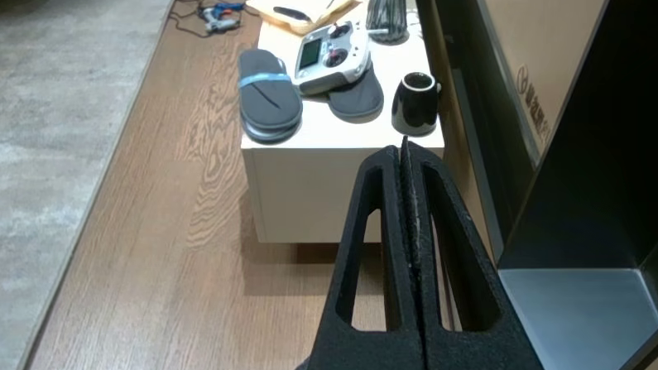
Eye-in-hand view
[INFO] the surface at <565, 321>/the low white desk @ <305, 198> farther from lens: low white desk @ <305, 198>
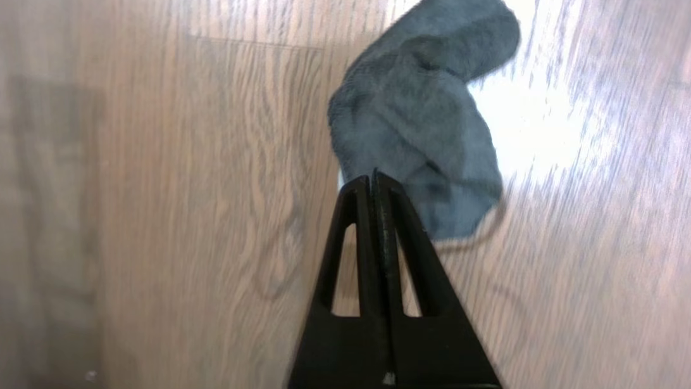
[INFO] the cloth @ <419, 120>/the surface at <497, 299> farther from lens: surface at <497, 299>
